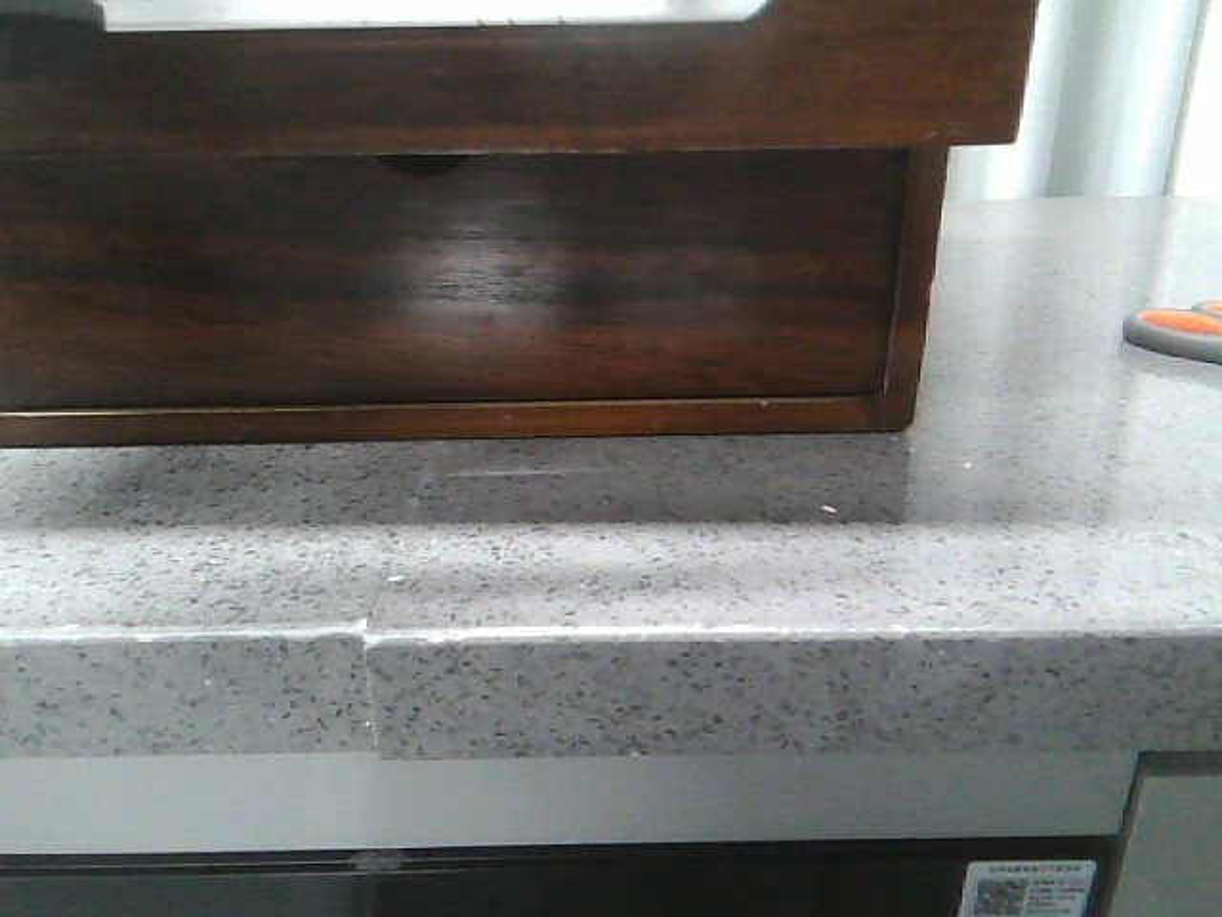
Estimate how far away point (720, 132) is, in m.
0.221
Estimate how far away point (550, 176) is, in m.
0.314
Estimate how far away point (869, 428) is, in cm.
34.5
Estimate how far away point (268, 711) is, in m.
0.249
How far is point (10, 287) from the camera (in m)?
0.323
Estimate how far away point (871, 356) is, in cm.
33.7
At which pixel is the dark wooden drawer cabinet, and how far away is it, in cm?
(147, 298), 32.6 cm
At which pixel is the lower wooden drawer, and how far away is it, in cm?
(697, 274), 32.5 cm
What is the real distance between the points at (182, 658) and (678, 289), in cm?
19.4
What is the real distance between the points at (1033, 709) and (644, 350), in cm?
17.0
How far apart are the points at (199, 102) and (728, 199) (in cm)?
16.7
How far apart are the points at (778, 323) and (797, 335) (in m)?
0.008
